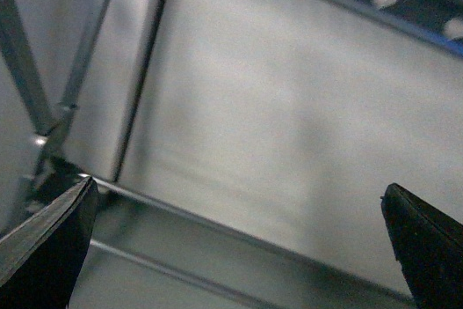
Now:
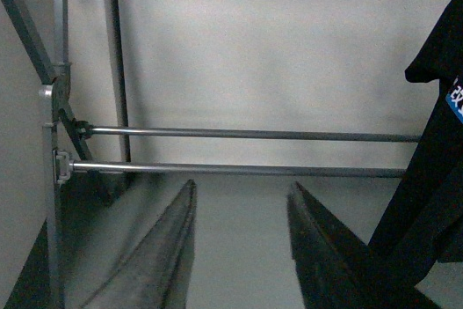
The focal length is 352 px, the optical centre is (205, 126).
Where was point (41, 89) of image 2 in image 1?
[33, 136]
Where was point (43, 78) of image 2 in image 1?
[38, 128]
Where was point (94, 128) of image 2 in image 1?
[80, 173]
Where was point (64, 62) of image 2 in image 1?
[70, 108]
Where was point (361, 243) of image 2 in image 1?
on the gripper
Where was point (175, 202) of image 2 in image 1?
on the gripper
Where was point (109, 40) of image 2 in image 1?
[134, 74]
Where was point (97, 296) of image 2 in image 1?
on the gripper
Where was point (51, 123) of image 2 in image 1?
[30, 177]
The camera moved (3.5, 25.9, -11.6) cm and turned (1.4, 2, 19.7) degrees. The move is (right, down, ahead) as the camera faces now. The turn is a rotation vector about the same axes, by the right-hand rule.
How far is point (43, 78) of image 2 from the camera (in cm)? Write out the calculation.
In image 1: (38, 128)
Lens distortion: small
Without the rotation = (38, 128) rotated by (-1.4, -2, -19.7) degrees = (35, 196)
Parallax in y = 196 - 78 = 118 px
Pixels from centre = 196 - 126 = 70 px
Depth = (focal length * move down - pixels from centre * move ahead) / parallax = (352 * 25.9 - 70 * (-11.6)) / 118 = (9116.8 - (-812)) / 118 = 9928.8 / 118 = 84.1 cm
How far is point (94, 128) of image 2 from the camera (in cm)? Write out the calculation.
In image 1: (80, 173)
Lens distortion: small
Without the rotation = (80, 173) rotated by (-1.4, -2, -19.7) degrees = (91, 224)
Parallax in y = 224 - 128 = 96 px
Pixels from centre = 224 - 126 = 98 px
Depth = (focal length * move down - pixels from centre * move ahead) / parallax = (352 * 25.9 - 98 * (-11.6)) / 96 = (9116.8 - (-1136.8)) / 96 = 10253.6 / 96 = 106.8 cm
